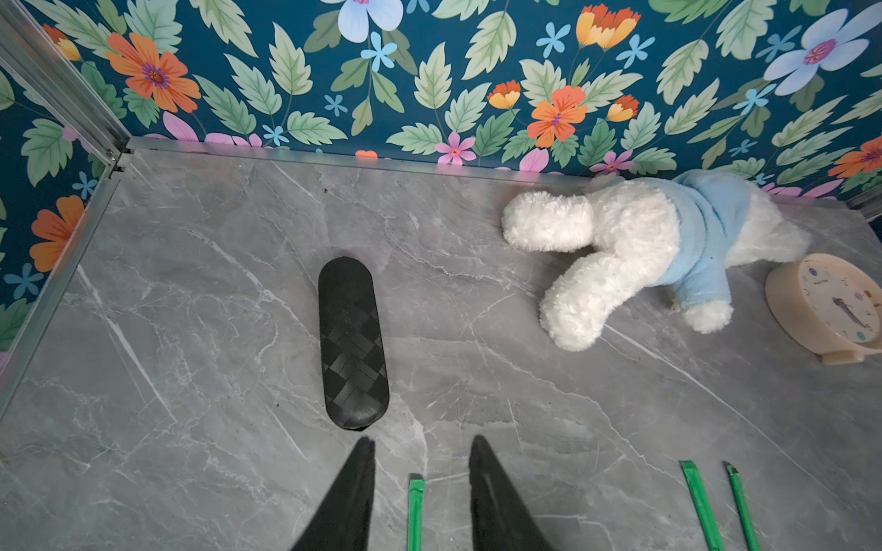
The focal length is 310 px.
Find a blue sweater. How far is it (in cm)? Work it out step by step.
Pixel: (709, 196)
Endpoints: (700, 170), (702, 303)
Span in pixels = sqrt((702 - 700)**2 + (303 - 170)**2) = 133 px
Physical span ~ 13.5 cm
Depth = focal length * physical span / span in pixels = 310 * 13.5 / 133 = 31.5 cm
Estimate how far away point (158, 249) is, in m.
0.35
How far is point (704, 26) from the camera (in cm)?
31.1
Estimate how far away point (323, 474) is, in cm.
28.3
